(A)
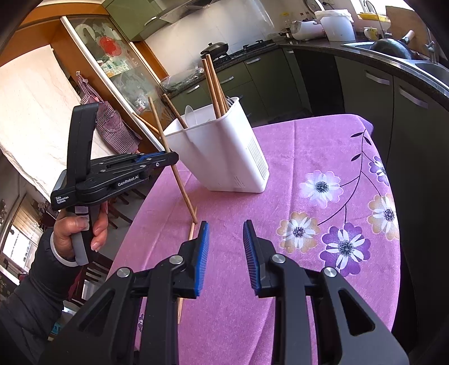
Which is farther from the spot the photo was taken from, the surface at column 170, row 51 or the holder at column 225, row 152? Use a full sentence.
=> As for the surface at column 170, row 51 and the holder at column 225, row 152, the farther away is the surface at column 170, row 51.
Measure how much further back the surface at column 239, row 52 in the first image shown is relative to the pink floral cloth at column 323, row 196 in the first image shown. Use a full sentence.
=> Seen from the camera, the surface at column 239, row 52 in the first image shown lies further off than the pink floral cloth at column 323, row 196 in the first image shown by about 112.7 cm.
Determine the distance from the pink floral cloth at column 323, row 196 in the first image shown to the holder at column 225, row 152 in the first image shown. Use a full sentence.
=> The segment joining the pink floral cloth at column 323, row 196 in the first image shown and the holder at column 225, row 152 in the first image shown has a length of 16.5 cm.
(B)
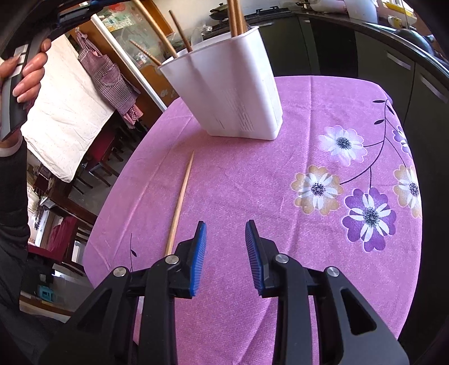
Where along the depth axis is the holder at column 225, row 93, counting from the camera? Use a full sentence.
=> Seen from the camera, the holder at column 225, row 93 lies at a depth of 19.6 cm.
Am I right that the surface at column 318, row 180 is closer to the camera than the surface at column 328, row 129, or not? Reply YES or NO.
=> YES.
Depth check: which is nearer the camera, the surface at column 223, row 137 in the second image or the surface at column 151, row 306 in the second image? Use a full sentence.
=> For the surface at column 223, row 137 in the second image versus the surface at column 151, row 306 in the second image, closer to the camera is the surface at column 151, row 306 in the second image.
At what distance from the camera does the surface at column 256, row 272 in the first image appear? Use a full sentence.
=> The estimated depth of the surface at column 256, row 272 in the first image from the camera is 7.3 cm.
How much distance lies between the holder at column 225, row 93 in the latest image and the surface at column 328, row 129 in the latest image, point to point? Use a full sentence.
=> The 3D distance between the holder at column 225, row 93 in the latest image and the surface at column 328, row 129 in the latest image comes to 15.7 cm.
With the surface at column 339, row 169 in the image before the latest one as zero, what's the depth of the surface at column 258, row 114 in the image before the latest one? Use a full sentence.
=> Relative to the camera, the surface at column 258, row 114 in the image before the latest one is deeper than the surface at column 339, row 169 in the image before the latest one by 146.5 cm.
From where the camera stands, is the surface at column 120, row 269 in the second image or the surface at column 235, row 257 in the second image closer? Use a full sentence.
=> The surface at column 120, row 269 in the second image and the surface at column 235, row 257 in the second image differ in depth, and the closer of them is the surface at column 120, row 269 in the second image.
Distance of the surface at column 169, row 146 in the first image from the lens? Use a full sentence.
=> The surface at column 169, row 146 in the first image sits 28.4 cm from the camera.
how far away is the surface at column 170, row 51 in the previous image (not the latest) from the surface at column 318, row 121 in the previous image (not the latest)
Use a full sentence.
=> The estimated distance from the surface at column 170, row 51 in the previous image (not the latest) to the surface at column 318, row 121 in the previous image (not the latest) is 211.8 cm.
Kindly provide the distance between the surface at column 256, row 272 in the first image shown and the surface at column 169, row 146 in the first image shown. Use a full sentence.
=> The estimated distance from the surface at column 169, row 146 in the first image shown to the surface at column 256, row 272 in the first image shown is 26.0 cm.
